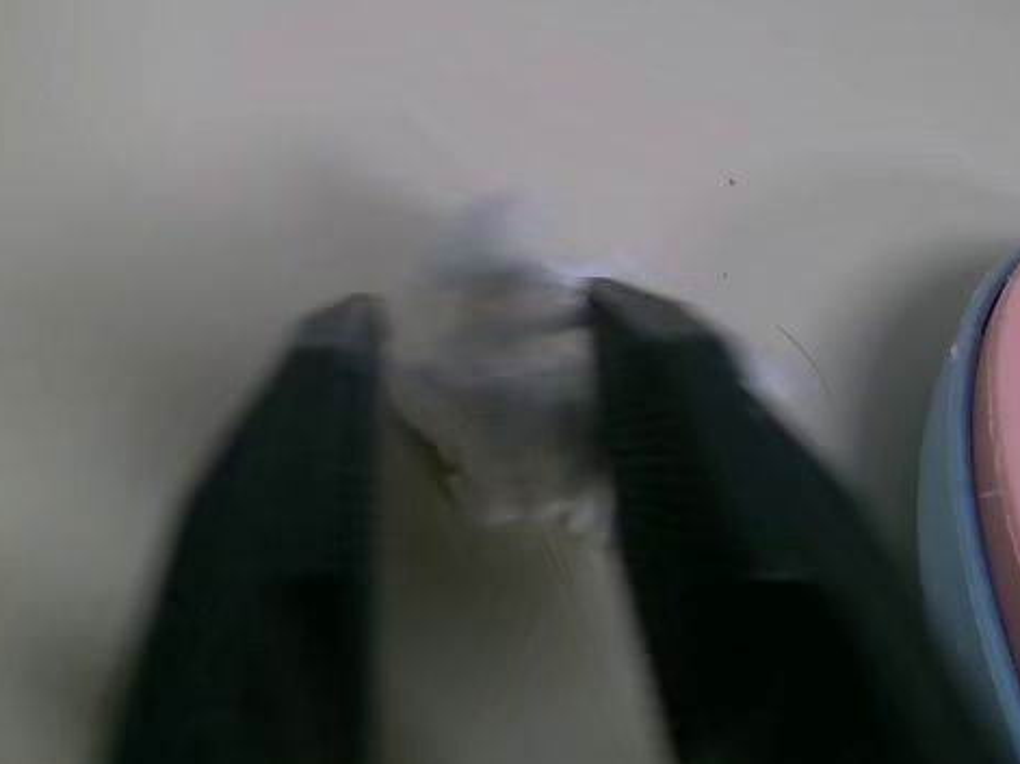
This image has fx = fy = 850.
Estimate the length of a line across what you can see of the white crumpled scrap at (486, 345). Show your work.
Physical span ≈ 4.0 cm
Edges: (471, 211), (507, 522)
Span in the image = √((507 − 471)² + (522 − 211)²) = 313 px
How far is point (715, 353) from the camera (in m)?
0.078
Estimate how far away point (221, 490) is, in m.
0.068
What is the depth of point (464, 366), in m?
0.101
